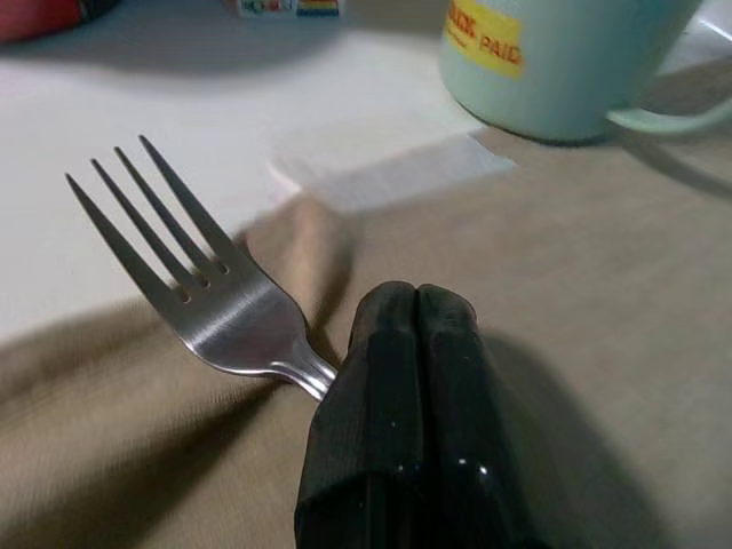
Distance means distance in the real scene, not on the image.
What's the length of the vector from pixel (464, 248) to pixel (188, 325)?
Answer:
It comes to 76 mm.
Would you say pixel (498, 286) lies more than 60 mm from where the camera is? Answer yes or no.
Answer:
yes
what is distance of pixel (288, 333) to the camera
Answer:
Close to 108 mm.
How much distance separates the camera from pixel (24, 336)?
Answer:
103 mm or so.
